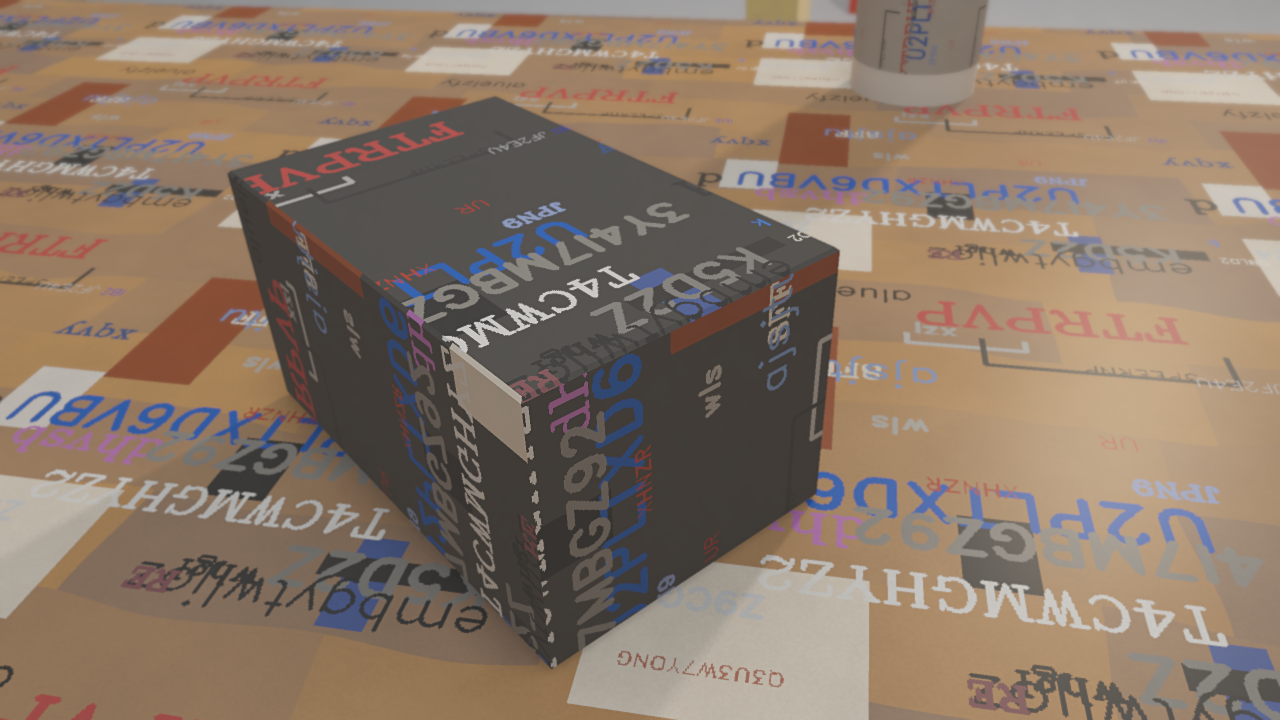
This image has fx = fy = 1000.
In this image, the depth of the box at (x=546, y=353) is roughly 6.9 inches.
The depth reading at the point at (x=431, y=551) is 9.2 inches.
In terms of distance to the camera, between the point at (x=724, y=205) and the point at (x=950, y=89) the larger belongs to the point at (x=950, y=89).
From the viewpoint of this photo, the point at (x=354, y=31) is 23.5 inches away.
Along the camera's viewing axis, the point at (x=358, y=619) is 8.5 inches out.
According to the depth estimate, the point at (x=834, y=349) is 11.8 inches from the camera.
